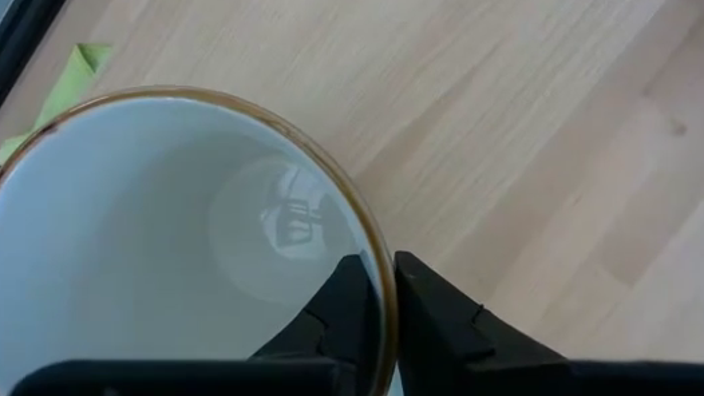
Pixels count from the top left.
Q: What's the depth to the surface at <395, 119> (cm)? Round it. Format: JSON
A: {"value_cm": 22}
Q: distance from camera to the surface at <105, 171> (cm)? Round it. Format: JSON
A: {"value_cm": 11}
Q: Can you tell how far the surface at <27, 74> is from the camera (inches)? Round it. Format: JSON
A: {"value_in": 14}
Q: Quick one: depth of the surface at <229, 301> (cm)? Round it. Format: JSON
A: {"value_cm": 14}
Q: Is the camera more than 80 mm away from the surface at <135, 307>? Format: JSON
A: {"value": true}
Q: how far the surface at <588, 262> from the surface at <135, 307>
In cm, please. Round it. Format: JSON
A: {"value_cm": 37}
